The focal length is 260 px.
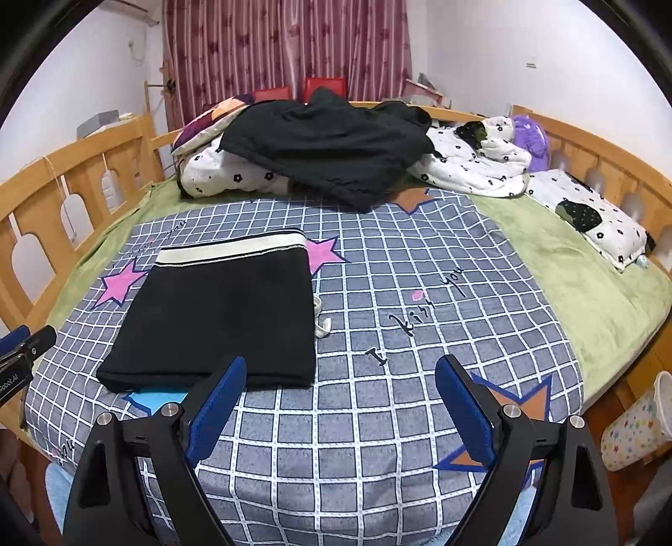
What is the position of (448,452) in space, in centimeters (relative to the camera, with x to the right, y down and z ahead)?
(11.5, 17.8, 21.9)

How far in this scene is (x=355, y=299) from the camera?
15.46 inches

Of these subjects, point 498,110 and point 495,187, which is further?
point 498,110

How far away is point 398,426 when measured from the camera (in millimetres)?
243

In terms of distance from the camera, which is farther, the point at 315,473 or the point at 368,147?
the point at 368,147

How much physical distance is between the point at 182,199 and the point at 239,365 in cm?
95.8

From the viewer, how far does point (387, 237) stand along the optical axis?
0.521 meters

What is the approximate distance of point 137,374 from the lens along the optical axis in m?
0.240

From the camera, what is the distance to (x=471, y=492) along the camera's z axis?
183mm

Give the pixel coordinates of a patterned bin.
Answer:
(634, 433)

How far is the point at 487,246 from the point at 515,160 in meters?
0.692

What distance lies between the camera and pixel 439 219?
585 millimetres

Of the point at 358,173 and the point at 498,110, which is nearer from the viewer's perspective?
the point at 358,173

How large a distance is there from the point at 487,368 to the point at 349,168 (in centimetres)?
52.1

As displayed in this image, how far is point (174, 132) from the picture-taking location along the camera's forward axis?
2.795 ft

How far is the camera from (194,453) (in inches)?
2.18

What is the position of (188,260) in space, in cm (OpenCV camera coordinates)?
(-27.3, -4.6, 40.7)

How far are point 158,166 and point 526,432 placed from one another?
1.458m
